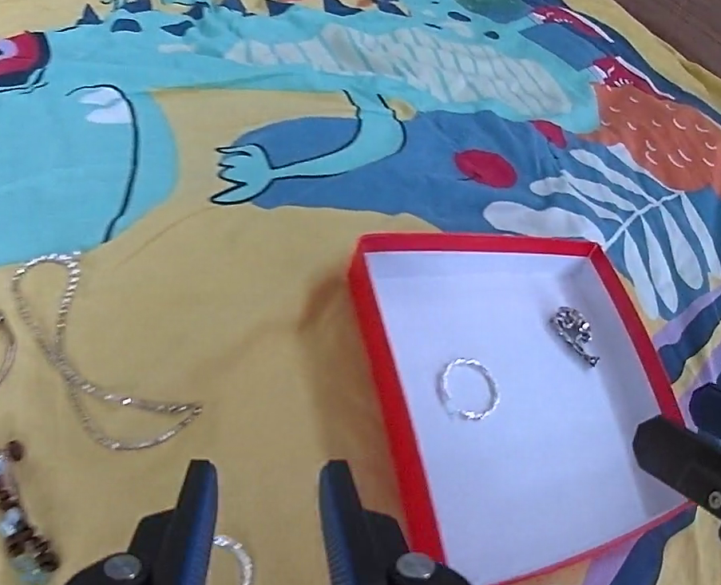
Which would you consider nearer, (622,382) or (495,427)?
(495,427)

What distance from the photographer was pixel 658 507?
0.888ft

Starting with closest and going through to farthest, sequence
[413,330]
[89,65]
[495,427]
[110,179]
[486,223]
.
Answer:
[495,427], [413,330], [110,179], [486,223], [89,65]

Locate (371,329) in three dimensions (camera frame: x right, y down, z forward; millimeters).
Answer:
(6, 20, 274)

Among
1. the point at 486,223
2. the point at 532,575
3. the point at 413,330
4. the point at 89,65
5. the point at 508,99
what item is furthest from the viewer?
the point at 508,99

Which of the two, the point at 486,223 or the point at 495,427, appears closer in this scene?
the point at 495,427

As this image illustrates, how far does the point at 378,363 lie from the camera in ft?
0.86

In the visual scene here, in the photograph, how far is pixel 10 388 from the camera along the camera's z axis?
0.23 m

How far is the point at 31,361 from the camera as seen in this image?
0.780 feet

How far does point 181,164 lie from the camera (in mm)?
363

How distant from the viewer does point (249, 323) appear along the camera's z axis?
0.28 meters

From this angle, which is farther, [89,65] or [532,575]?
[89,65]

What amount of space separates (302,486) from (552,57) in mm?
705

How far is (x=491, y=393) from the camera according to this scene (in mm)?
293

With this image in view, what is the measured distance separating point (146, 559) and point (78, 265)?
26.4 cm

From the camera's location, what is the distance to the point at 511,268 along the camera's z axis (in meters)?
0.35

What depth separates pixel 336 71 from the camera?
19.52 inches

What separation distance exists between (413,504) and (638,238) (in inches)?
14.44

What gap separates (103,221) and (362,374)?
20.8cm

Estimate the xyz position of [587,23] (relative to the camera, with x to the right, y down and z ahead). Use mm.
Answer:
(413, -469, 698)

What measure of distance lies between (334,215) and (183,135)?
0.16 metres

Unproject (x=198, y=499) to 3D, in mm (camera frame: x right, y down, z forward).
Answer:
(-33, 44, 93)

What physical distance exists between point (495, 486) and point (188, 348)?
0.634 ft
